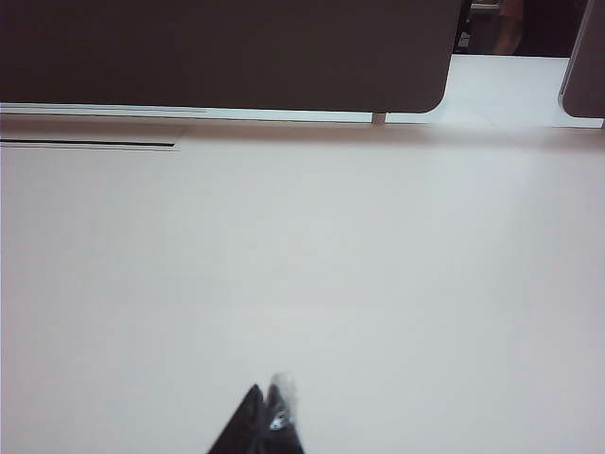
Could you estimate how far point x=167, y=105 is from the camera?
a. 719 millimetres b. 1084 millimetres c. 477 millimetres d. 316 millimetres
a
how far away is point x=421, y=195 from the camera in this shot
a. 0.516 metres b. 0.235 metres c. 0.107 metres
a
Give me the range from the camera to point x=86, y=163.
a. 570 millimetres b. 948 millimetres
a
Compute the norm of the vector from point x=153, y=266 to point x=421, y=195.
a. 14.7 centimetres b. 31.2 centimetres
b
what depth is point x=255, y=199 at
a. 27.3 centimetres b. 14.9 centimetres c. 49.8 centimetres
c
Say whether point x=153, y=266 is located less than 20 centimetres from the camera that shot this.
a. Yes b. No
b
